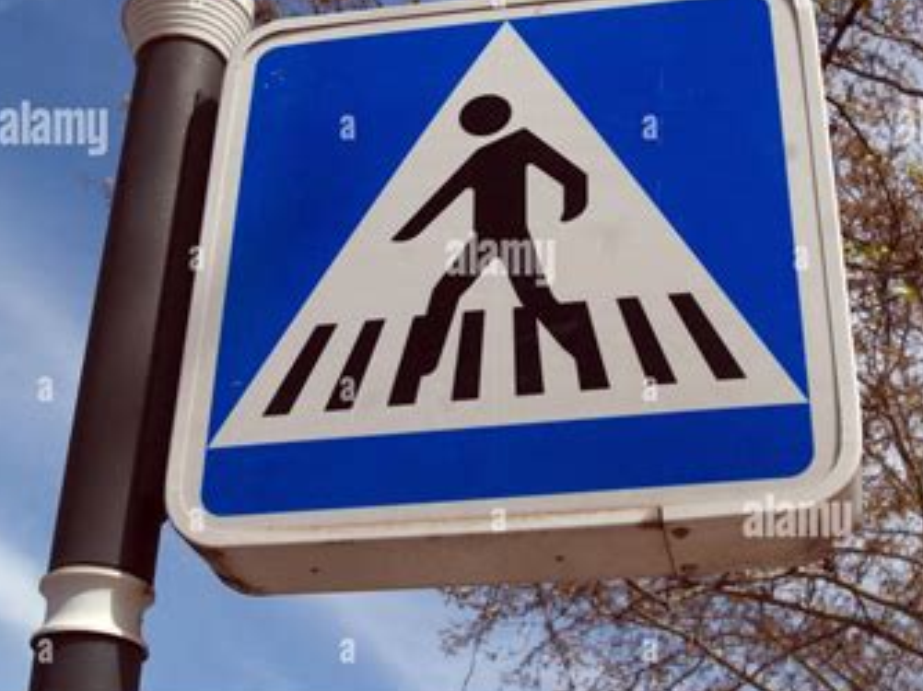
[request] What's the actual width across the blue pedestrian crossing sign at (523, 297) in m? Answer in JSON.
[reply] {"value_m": 0.58}
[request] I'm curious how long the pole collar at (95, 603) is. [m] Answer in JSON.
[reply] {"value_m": 0.09}
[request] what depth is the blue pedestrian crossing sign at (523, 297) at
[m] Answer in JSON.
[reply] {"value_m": 1.88}
